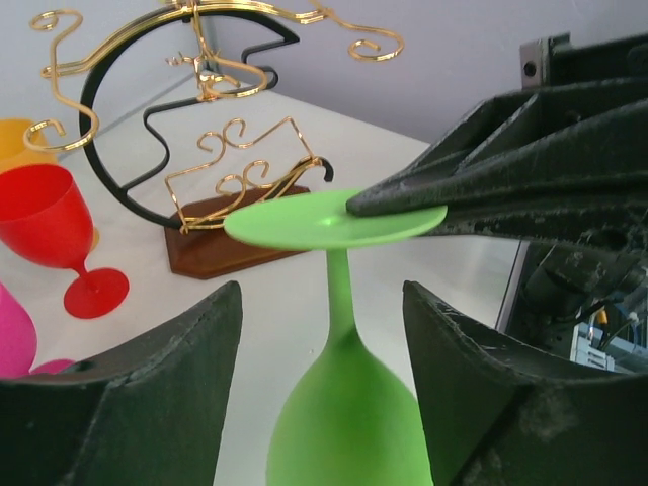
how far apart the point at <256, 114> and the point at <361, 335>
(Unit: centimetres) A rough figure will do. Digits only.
49

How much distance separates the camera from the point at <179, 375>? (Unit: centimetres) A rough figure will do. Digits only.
9

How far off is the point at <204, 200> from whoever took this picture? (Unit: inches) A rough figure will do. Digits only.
23

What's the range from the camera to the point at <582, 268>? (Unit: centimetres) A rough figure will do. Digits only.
38

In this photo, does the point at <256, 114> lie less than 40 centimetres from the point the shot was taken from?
no

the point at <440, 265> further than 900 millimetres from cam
no

